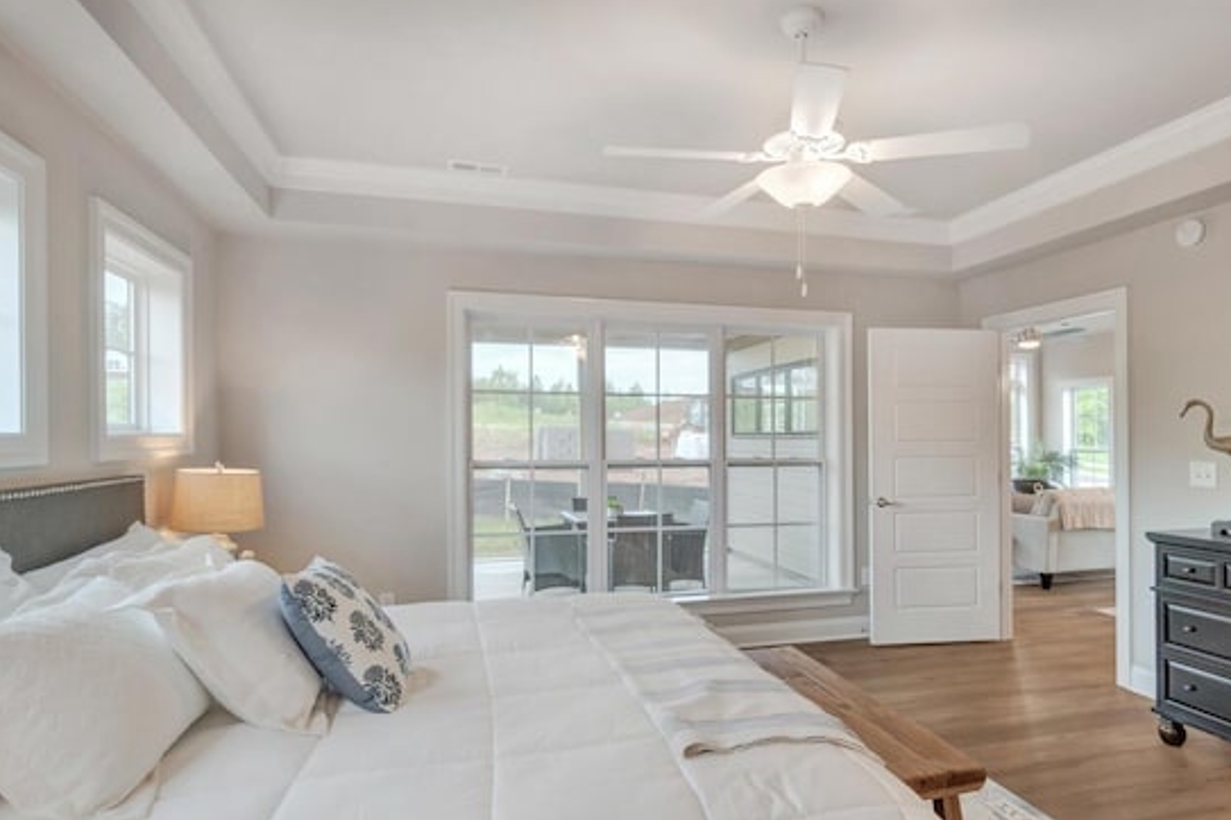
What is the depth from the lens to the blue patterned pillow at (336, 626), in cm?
173.4
